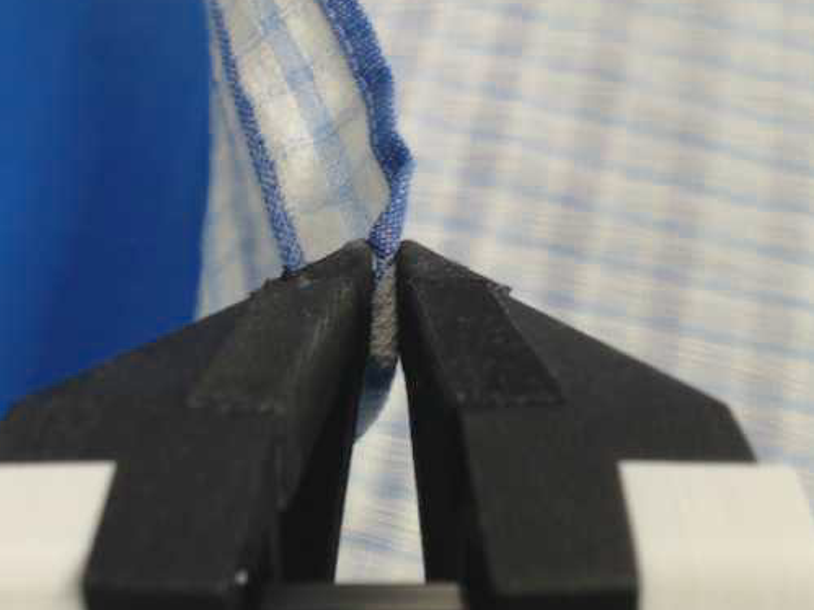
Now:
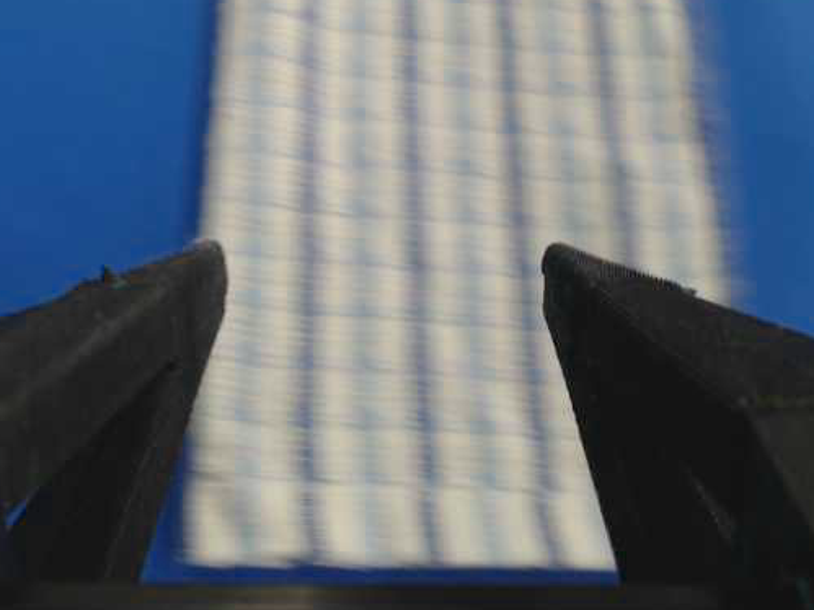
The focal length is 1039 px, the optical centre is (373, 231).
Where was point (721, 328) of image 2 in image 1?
on the gripper
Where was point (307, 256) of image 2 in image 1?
hidden
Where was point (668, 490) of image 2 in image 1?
on the gripper
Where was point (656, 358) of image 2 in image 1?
on the gripper
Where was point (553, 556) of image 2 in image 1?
out of view
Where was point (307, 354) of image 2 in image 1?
hidden
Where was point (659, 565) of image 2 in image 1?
on the gripper
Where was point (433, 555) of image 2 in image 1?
out of view
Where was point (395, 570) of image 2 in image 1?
out of view
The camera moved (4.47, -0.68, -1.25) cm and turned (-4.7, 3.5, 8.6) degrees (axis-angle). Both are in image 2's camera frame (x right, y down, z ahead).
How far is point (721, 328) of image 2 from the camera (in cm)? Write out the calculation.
In image 1: it moves with the camera, so can't triangulate
Estimated depth ≈ 11.7 cm
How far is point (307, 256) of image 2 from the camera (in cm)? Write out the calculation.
In image 1: hidden, so can't triangulate
Estimated depth ≈ 26.1 cm
